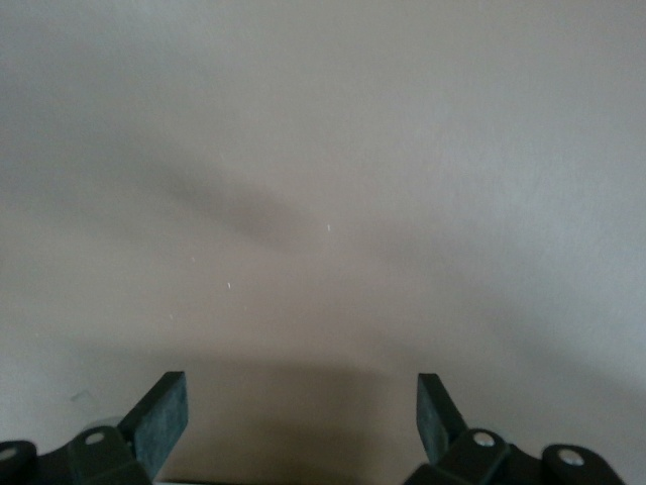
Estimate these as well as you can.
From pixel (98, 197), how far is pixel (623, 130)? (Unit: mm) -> The estimated distance from pixel (623, 130) to pixel (98, 197) is 401 mm.
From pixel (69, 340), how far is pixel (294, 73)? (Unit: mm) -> The estimated distance from pixel (294, 73) to pixel (69, 340) is 293 mm.
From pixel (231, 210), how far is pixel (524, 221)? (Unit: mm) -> The estimated distance from pixel (524, 221) to pixel (231, 210) is 232 mm.
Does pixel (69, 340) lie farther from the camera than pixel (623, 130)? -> Yes
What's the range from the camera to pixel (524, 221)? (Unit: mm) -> The image puts pixel (524, 221) at a depth of 311 mm.
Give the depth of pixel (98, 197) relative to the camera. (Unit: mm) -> By my estimate, pixel (98, 197) is 300 mm from the camera.
